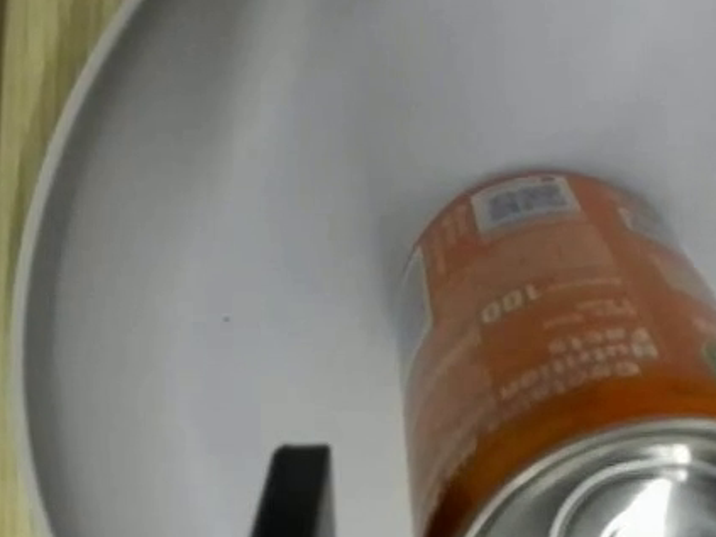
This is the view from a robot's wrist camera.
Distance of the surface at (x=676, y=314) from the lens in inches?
6.4
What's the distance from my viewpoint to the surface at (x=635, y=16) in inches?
8.8
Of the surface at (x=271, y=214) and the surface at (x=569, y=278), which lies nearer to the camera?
surface at (x=569, y=278)
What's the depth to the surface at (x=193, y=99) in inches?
8.8
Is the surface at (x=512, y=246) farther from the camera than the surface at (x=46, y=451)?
No
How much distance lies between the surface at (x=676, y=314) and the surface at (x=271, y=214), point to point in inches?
3.7
